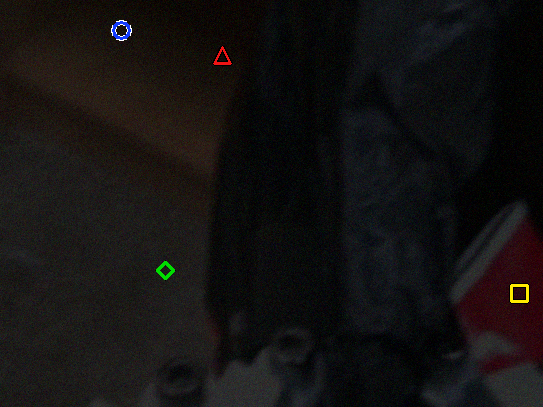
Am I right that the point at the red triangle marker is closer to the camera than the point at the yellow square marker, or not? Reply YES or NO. NO
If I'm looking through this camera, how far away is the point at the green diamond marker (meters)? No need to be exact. 0.62
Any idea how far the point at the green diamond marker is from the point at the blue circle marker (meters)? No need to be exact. 0.25
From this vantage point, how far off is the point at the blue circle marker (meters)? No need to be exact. 0.71
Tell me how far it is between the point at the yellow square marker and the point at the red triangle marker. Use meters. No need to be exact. 0.54
